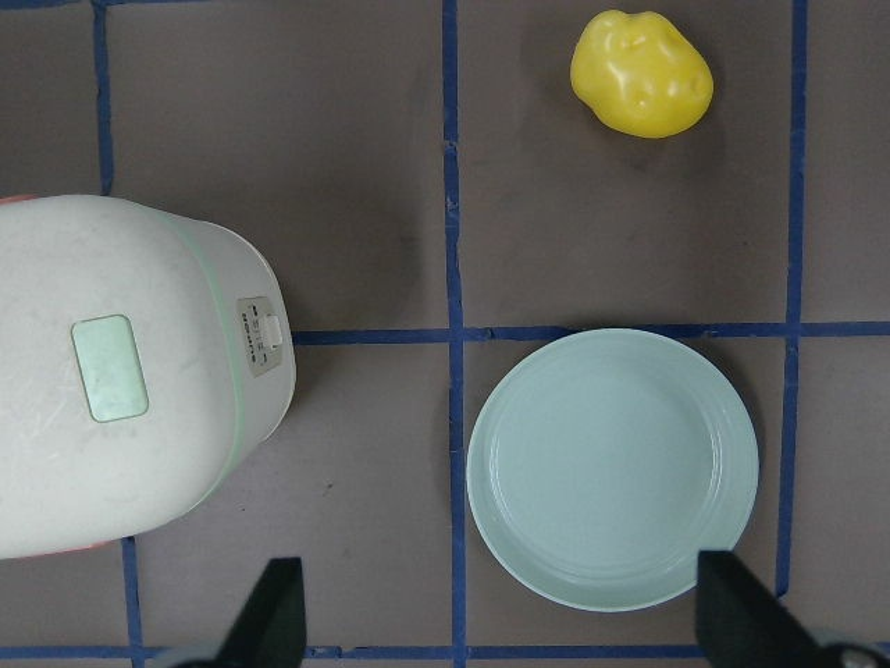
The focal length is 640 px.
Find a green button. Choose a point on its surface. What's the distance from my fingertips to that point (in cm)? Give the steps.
Where the fingertips would meet: pixel (496, 571), depth ≈ 16.0 cm
Green button: pixel (103, 340), depth ≈ 28.1 cm
Forward = object depth - fingertip depth = 28.1 - 16.0 = 12.1 cm
Right of the fingertips ≈ -16.4 cm
Down from the fingertips ≈ -5.5 cm
Distance = √(forward² + right² + down²) = √(12.1² + (-16.4)² + (-5.5)²) = 21.1 cm
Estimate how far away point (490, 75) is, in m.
0.45
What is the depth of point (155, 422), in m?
0.29
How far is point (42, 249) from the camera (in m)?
0.28
